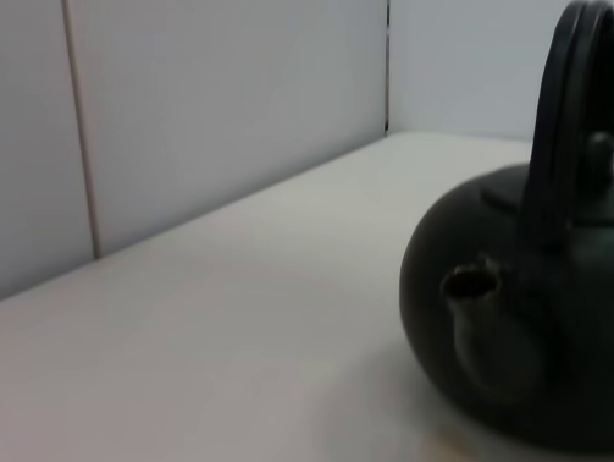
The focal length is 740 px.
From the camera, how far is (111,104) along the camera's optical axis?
1.525 feet

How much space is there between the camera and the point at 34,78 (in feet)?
1.363

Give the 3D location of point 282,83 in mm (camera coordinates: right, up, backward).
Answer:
(-20, 123, -615)

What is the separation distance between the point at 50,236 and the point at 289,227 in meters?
0.160

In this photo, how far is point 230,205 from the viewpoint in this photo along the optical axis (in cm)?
57.4

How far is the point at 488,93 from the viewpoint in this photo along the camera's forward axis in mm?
730

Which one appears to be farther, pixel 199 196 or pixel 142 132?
pixel 199 196

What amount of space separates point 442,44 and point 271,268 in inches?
15.13

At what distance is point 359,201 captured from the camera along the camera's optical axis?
1.878 ft

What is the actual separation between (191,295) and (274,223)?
0.417ft

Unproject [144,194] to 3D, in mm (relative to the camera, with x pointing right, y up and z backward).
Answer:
(-110, 25, -504)

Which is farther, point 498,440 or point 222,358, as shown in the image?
point 222,358

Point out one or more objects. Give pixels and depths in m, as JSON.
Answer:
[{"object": "pale panelled wall", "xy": [153, 62], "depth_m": 0.488}]

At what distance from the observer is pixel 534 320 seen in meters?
0.239

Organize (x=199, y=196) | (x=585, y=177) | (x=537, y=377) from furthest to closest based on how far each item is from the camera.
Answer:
(x=199, y=196)
(x=585, y=177)
(x=537, y=377)

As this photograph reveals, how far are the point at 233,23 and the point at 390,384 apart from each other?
1.069ft

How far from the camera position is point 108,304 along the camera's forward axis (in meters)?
0.413

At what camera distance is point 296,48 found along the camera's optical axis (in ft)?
2.037
